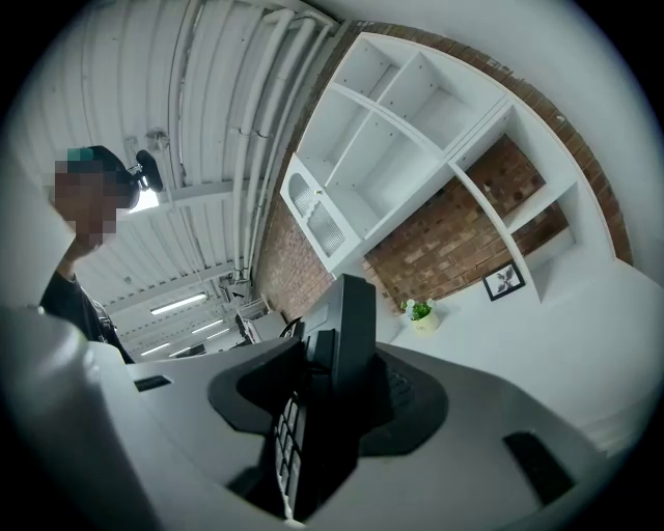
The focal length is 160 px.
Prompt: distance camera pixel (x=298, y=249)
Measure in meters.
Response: 1.674 m

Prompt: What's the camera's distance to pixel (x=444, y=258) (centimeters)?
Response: 68.0 cm

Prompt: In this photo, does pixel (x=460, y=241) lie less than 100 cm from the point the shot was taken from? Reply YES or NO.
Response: YES

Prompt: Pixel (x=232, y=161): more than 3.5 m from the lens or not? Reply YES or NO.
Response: NO

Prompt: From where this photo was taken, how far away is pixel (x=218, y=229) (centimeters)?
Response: 221.4 cm

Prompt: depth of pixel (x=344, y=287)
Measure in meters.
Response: 0.095 m

